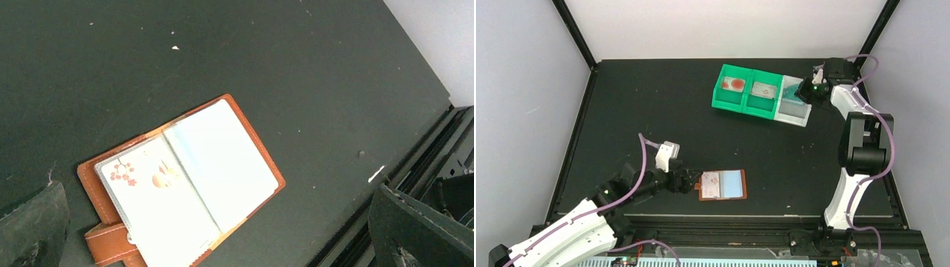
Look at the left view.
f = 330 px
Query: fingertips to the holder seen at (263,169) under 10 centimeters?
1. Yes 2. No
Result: 2
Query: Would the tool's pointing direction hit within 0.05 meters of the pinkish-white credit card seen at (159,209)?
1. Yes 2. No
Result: 2
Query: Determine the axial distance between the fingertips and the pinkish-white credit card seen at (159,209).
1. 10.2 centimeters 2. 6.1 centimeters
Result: 1
